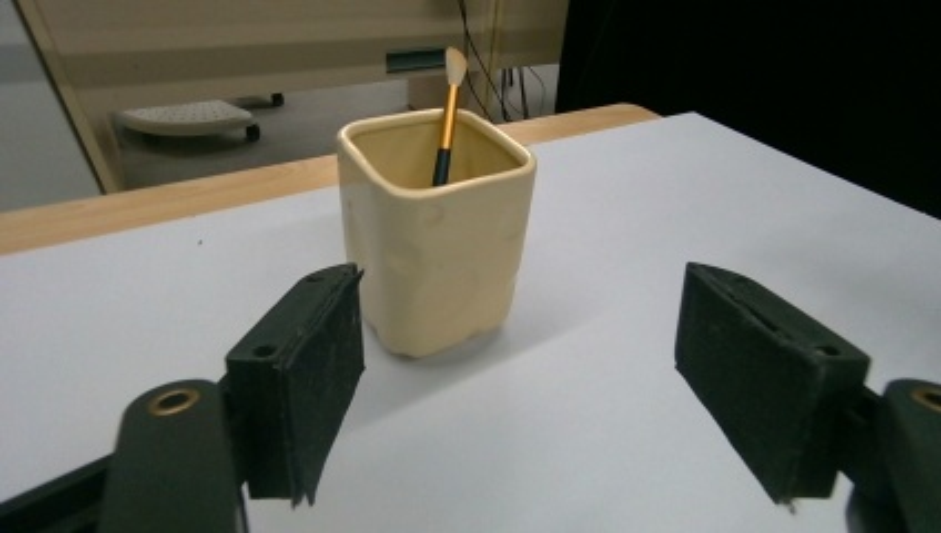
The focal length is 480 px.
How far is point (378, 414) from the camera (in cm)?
24.2
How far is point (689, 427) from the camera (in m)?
0.250
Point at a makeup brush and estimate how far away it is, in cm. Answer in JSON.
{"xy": [442, 165], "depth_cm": 26.3}
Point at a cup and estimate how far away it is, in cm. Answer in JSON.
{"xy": [433, 238], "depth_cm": 21.3}
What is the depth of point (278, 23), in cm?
124.0
